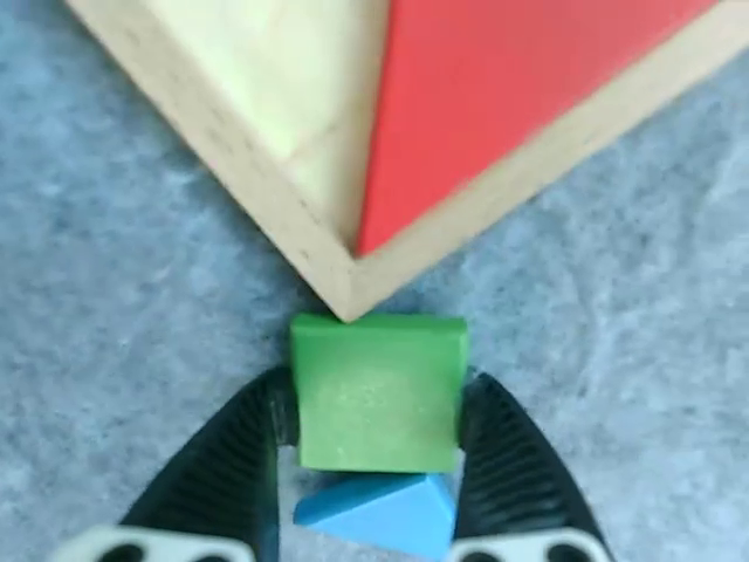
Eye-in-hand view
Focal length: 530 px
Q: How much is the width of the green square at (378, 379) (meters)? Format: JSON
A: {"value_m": 0.032}
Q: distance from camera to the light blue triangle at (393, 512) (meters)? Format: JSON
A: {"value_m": 0.120}
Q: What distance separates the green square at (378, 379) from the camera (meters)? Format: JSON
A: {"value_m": 0.103}
